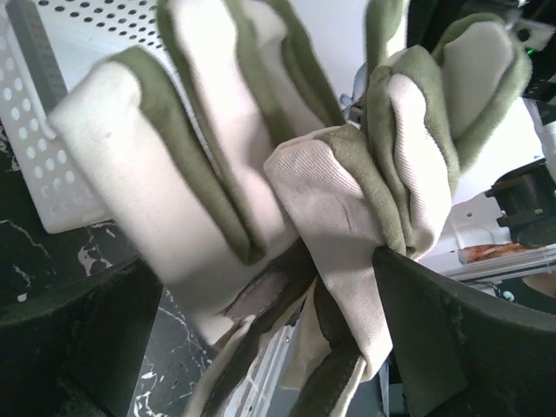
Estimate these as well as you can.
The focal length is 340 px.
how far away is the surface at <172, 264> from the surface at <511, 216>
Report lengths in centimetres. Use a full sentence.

Measured in 3D, the distance from the surface at <511, 216> to the surface at <172, 264> is 47.0cm.

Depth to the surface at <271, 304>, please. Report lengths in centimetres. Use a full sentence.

In this image, the depth of the surface at <271, 304> is roughly 14.3cm.

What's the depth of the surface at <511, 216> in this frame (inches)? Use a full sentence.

Along the camera's viewing axis, the surface at <511, 216> is 17.3in out.

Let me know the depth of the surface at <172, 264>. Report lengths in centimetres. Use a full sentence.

The distance from the camera to the surface at <172, 264> is 11.1cm.

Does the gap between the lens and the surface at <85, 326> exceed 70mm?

Yes

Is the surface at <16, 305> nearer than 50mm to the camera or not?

No

